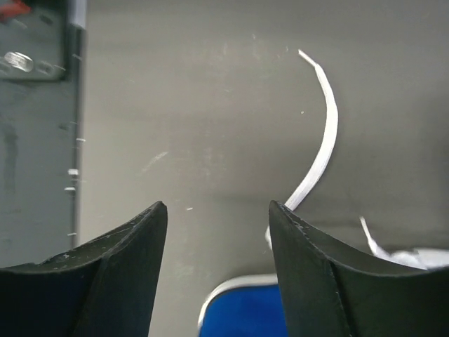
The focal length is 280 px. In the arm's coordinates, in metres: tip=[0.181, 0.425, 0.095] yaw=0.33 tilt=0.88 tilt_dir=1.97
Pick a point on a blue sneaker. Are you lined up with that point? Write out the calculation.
Blue sneaker: at (243, 307)
Going straight down, the gripper lands at: (226, 195)
Gap right in the picture ≈ 0.015 m
Gap up in the picture ≈ -0.076 m
Picture right, in the arm's axes = (cos(yaw), sin(yaw)) = (cos(0.33), sin(0.33)) = (0.946, 0.324)
Picture up, in the arm's axes = (-sin(yaw), cos(yaw)) = (-0.324, 0.946)
Move = gap right * picture right + gap up * picture up = 0.015 * (0.946, 0.324) + (-0.076) * (-0.324, 0.946) = (0.039, -0.067) m
Target = tip + move = (0.181, 0.425) + (0.039, -0.067) = (0.220, 0.358) m
Length of the move = sqrt(0.039^2 + (-0.067)^2) = 0.078 m
Lined up (within 0.02 m)? 0.078 >= 0.02, so no
